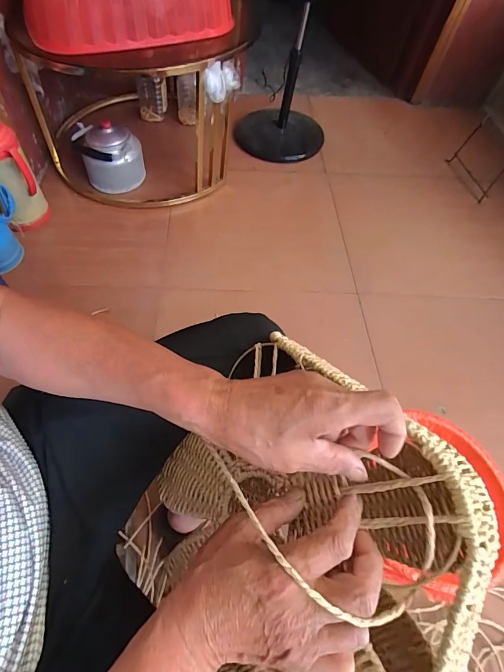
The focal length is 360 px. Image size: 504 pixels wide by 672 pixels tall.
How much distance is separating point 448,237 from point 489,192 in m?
0.27

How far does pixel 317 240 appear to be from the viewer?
3.805 feet

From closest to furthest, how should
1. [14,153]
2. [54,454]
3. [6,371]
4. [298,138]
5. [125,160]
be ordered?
[6,371] < [54,454] < [14,153] < [125,160] < [298,138]

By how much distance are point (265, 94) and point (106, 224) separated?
100.5 centimetres

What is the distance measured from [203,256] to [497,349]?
86.4 cm

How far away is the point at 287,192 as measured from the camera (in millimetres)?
1266

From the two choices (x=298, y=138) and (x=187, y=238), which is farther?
(x=298, y=138)

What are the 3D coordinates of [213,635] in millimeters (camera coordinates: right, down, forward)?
(-32, 215, 282)

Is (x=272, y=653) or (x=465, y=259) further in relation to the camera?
(x=465, y=259)

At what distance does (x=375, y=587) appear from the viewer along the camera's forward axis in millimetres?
282

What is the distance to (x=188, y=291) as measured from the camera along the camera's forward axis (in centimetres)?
105.2

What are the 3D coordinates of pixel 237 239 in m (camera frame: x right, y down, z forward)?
(-0.055, -0.324, 1.143)

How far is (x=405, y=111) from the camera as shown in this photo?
155.9 cm

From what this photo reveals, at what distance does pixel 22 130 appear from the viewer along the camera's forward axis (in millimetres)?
1019

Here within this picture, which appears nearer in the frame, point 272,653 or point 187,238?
point 272,653

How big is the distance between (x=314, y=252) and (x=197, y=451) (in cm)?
84.3

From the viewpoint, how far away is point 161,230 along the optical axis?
113.3cm

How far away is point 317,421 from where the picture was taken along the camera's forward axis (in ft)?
0.92

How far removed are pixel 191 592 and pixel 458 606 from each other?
18.4 centimetres

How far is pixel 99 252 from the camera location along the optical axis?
1068mm

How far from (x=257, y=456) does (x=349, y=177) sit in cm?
133.7

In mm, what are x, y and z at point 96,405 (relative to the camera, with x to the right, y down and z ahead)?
(-189, 80, 419)

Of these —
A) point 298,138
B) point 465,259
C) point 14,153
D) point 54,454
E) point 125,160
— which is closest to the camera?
point 54,454
